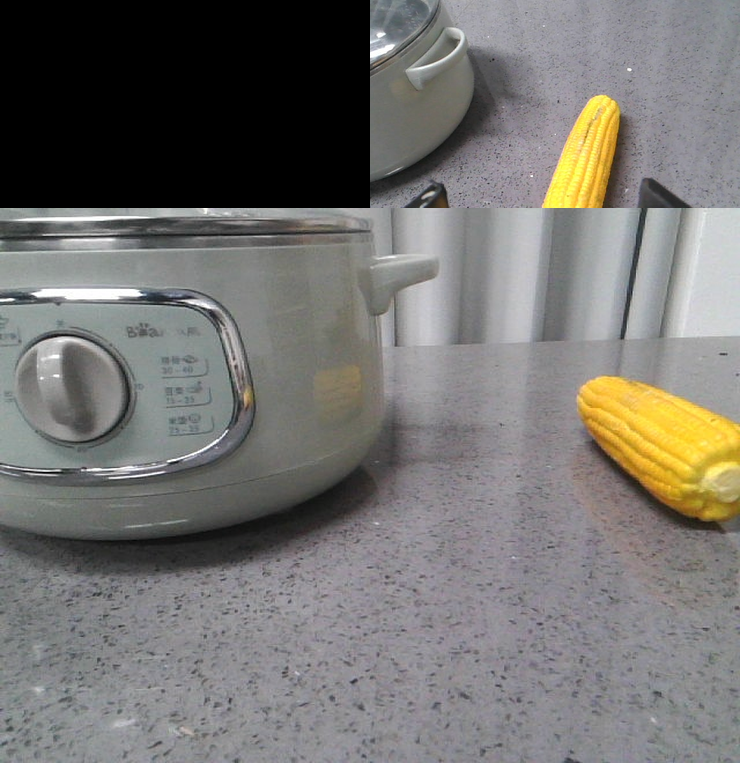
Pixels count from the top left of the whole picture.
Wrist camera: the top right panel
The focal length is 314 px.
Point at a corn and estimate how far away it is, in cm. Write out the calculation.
Location: (585, 165)
Edges: (560, 158), (609, 176)
Apparent span = √((609 − 560)² + (176 − 158)²) = 52 px
Physical span ≈ 4.8 cm
Depth = focal length × physical span ÷ apparent span = 314 × 4.8 ÷ 52 = 29.0 cm
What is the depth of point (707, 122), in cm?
34.8
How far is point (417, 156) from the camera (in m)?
0.344
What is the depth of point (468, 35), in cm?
55.3
